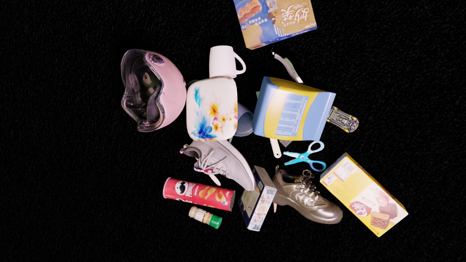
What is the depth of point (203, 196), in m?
1.067
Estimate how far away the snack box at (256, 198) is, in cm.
101.2
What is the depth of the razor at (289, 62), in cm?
96.9
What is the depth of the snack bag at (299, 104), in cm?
94.6
